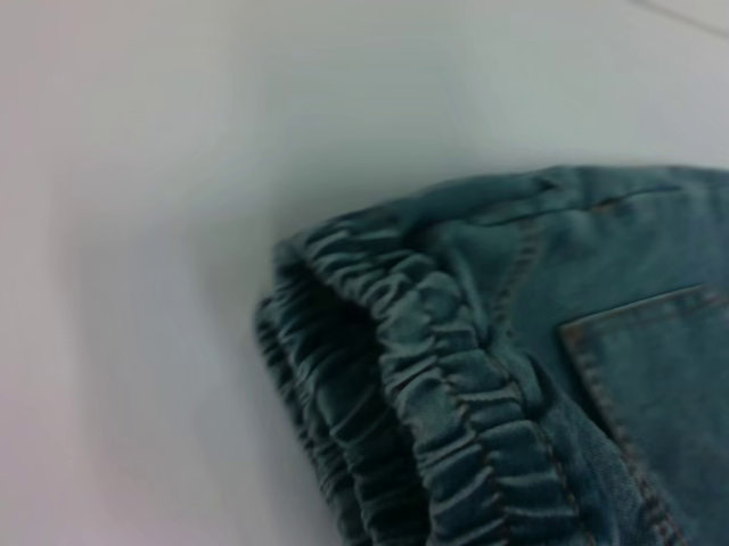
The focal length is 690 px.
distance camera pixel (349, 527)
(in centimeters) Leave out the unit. 20.3
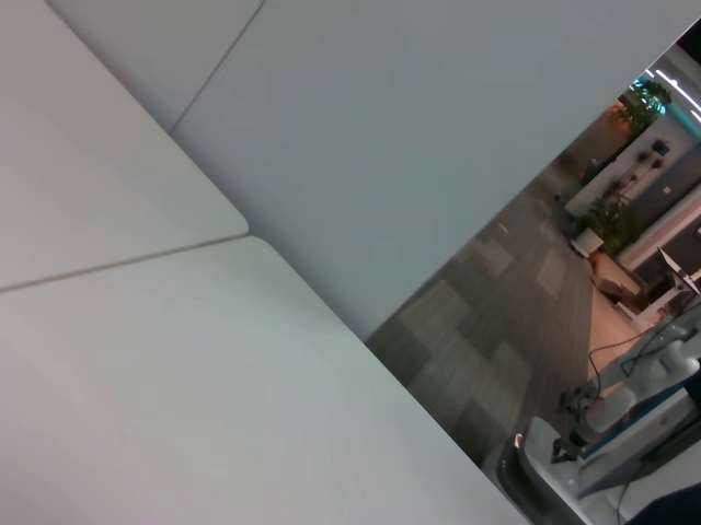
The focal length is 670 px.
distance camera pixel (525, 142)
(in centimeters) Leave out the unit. 72.3
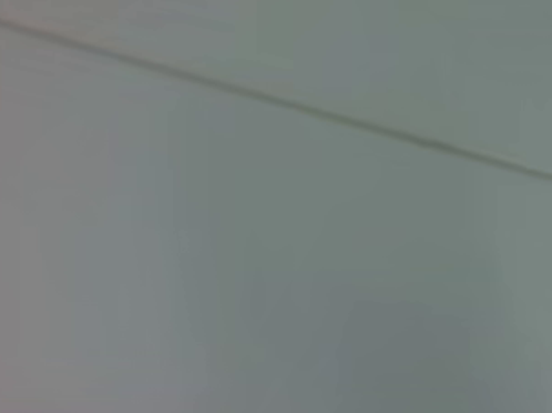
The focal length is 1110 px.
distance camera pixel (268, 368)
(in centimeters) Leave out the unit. 29.1
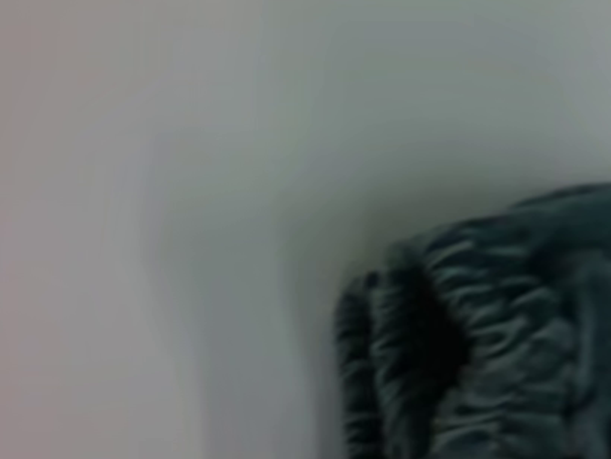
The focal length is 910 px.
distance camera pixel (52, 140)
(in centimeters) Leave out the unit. 23.3
